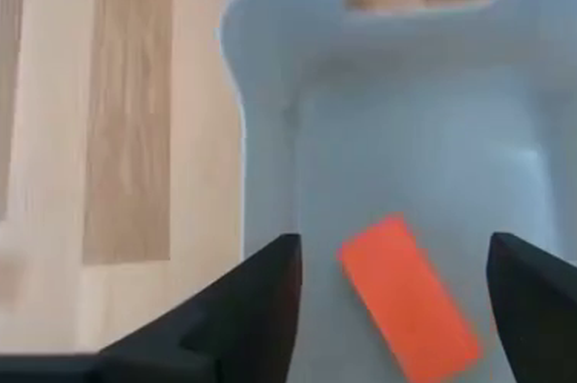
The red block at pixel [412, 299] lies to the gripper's right.
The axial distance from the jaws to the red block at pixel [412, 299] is 5 cm.
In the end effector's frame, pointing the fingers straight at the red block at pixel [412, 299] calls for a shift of 1 cm to the right and 5 cm down.
